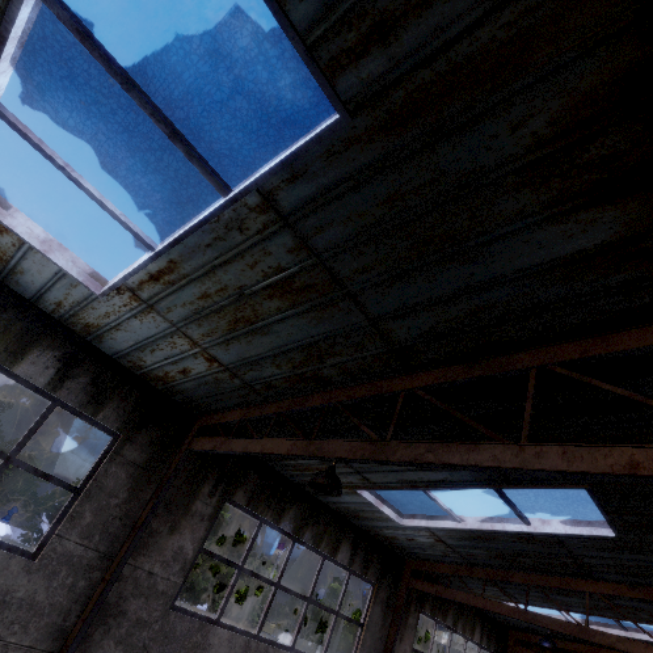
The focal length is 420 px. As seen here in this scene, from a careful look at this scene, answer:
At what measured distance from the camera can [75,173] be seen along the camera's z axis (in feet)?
14.8

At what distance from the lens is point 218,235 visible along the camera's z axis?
442 cm

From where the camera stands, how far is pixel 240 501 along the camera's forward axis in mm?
8501

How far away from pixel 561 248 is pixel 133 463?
23.5 ft

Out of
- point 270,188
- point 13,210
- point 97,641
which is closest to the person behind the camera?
point 270,188

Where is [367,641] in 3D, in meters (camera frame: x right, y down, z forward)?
(1.08, 8.17, 10.29)

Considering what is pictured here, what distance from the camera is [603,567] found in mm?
8150

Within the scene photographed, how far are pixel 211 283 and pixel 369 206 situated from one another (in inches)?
89.3

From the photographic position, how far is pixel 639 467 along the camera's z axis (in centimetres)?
299

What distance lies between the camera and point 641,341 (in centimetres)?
363

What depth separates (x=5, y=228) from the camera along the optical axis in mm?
5413

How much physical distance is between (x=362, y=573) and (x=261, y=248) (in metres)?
9.71

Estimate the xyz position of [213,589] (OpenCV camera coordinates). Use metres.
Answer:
(-7.76, 18.14, 27.87)

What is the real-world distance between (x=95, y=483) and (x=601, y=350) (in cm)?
732

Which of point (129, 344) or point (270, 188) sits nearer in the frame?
point (270, 188)

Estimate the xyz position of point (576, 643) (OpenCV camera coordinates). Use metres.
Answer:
(9.04, 11.45, 14.19)

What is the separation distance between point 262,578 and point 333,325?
21.8 ft

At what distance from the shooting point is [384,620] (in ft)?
35.6

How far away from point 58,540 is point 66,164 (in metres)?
5.40

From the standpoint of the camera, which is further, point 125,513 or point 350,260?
point 125,513

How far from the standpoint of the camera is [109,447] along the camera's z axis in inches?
278

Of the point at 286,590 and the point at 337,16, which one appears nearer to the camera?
the point at 337,16

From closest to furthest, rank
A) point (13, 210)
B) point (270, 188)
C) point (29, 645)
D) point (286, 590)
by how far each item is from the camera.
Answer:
point (270, 188), point (13, 210), point (29, 645), point (286, 590)
